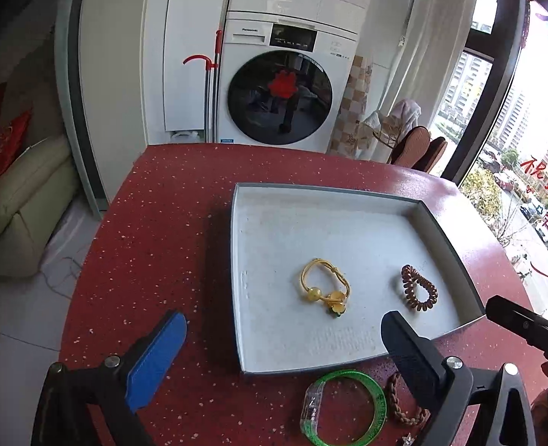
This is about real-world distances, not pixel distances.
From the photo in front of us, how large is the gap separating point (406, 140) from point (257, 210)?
0.77 meters

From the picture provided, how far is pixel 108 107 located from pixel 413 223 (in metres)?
0.96

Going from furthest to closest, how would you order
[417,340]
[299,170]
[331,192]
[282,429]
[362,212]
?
[299,170] → [362,212] → [331,192] → [282,429] → [417,340]

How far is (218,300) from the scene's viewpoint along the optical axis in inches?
7.99

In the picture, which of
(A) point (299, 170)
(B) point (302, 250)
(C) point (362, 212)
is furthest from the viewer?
(A) point (299, 170)

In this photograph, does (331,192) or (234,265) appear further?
(331,192)

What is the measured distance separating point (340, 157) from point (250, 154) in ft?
0.59

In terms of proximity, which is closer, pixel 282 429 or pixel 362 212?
pixel 282 429

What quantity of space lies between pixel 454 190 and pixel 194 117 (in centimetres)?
109.0

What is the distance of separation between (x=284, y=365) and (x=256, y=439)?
0.07 m

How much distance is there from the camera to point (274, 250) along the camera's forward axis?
0.25 m

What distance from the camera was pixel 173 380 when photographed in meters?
0.14

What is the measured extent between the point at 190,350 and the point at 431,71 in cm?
126.7

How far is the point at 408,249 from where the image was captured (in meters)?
0.28

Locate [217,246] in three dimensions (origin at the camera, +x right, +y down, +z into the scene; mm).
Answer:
(-62, 25, 248)

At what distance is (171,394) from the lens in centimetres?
13.5

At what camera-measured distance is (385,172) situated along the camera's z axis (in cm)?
44.0

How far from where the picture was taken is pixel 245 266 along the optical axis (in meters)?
0.23

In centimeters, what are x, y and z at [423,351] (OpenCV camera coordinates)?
(5.5, 4.6, 6.4)

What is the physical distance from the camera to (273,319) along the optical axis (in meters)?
0.19

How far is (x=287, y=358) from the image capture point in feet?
0.56

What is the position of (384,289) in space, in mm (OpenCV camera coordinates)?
(122, 72, 230)

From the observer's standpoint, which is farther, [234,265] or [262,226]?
[262,226]
